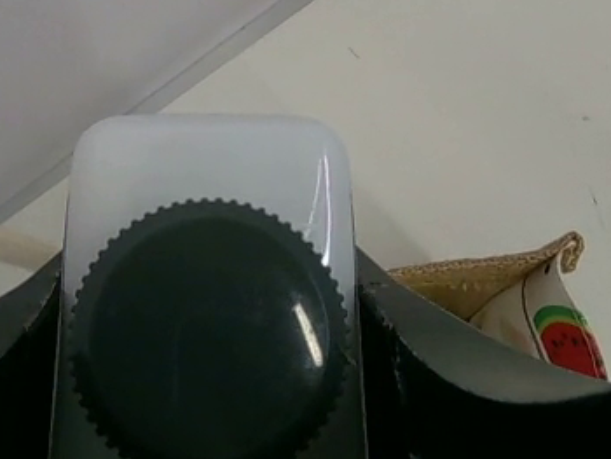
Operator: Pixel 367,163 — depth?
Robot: 40.8 cm
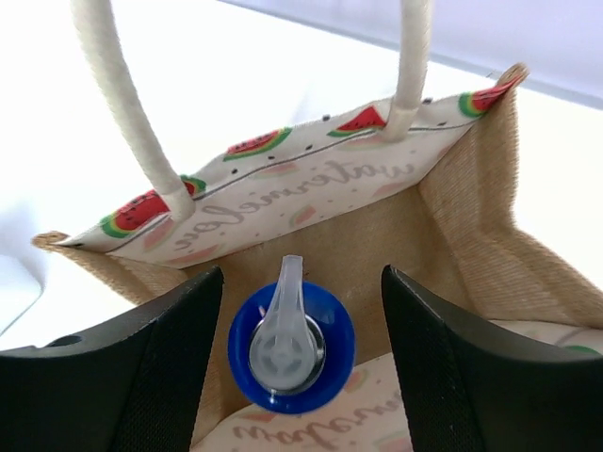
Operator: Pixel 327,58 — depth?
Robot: 34.5 cm
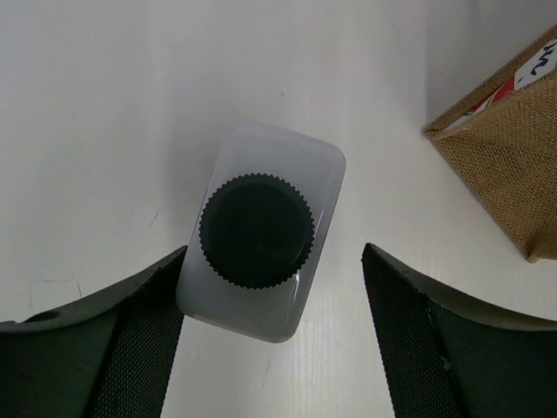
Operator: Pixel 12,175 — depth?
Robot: 26.6 cm
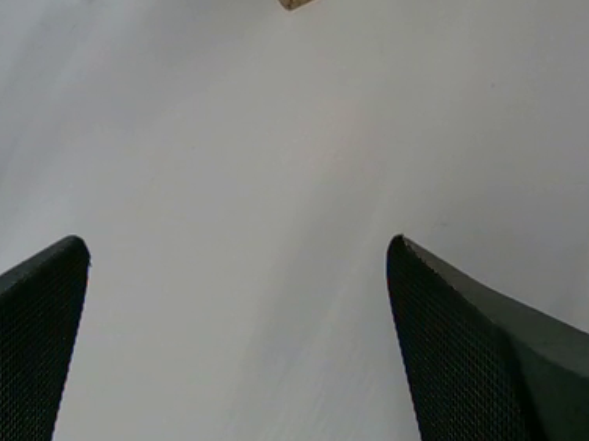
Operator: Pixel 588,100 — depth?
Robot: 30.6 cm
